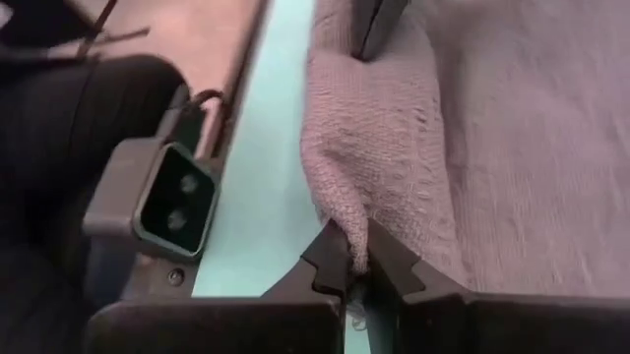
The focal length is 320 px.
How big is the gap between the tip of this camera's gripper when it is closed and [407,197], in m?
0.036

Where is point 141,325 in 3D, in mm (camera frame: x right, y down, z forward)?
(-19, 16, 34)

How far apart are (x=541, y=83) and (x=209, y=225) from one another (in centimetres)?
20.4

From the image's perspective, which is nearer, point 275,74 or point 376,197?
point 376,197

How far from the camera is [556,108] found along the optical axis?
0.554 feet

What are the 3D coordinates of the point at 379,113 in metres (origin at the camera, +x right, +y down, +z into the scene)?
(0.029, -0.029, 0.142)

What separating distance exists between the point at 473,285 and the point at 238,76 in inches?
8.18

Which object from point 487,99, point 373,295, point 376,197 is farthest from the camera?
point 487,99

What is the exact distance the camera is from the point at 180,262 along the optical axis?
170 mm

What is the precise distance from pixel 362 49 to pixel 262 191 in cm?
9.6

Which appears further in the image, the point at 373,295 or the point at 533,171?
the point at 533,171

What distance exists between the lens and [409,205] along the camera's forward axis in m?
0.129

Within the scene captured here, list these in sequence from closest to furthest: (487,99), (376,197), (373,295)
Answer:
(373,295) → (376,197) → (487,99)

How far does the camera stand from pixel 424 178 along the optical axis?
13.8 centimetres

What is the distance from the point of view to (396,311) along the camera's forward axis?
2.40 inches

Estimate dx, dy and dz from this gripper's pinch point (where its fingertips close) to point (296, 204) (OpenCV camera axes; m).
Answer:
(-0.021, -0.003, 0.076)

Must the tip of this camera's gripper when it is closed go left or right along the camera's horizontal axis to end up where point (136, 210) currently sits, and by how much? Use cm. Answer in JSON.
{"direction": "left", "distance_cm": 8.6}

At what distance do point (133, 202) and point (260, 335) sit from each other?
12.3 cm

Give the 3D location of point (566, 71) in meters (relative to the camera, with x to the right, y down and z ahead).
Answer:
(0.138, -0.059, 0.173)

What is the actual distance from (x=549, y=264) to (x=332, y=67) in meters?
0.136

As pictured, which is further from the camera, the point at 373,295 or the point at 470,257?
the point at 470,257

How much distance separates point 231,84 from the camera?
0.792 ft

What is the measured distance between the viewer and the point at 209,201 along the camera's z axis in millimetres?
179

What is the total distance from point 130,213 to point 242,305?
120 millimetres

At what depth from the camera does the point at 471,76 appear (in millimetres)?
183

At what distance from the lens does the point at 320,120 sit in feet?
0.422

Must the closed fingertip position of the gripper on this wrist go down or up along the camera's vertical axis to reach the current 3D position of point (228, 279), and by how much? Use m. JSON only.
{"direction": "down", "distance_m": 0.035}
